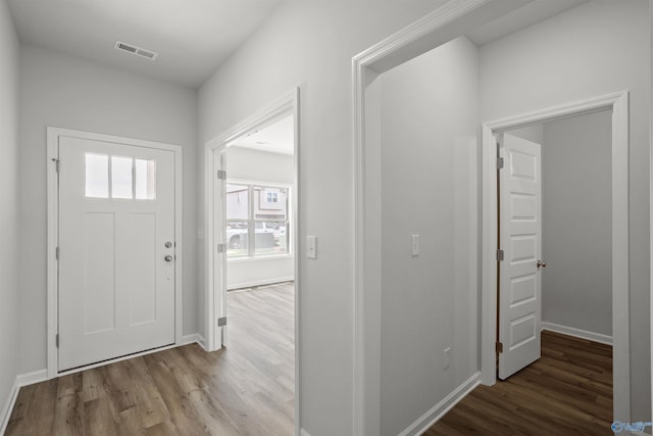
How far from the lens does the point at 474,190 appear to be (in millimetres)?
2559

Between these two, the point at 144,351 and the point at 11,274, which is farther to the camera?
the point at 144,351

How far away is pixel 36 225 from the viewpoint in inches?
105

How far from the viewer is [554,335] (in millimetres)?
3711

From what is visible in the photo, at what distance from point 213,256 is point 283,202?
3.99m

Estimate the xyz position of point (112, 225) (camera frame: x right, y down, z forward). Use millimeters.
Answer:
(-2044, 68, 3023)

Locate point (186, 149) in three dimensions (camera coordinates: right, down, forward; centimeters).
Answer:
(-154, -75, 348)

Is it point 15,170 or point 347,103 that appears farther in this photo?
point 15,170

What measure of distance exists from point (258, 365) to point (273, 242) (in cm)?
421

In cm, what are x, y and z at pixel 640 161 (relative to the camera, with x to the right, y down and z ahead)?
(183, -33, 184)

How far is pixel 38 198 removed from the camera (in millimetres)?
2678

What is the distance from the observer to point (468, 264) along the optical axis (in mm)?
2496

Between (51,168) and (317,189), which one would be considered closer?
(317,189)

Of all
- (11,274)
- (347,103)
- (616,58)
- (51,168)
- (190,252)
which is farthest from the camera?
(190,252)

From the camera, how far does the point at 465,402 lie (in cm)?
233

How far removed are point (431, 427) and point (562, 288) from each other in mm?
2798

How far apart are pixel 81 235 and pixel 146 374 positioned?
138 centimetres

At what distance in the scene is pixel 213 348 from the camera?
325 centimetres

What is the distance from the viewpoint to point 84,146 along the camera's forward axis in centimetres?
289

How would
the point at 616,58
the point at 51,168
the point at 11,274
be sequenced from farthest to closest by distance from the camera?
the point at 51,168 → the point at 11,274 → the point at 616,58

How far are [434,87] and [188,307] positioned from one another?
3.22m

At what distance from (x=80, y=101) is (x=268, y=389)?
3050mm

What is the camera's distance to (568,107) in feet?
6.97
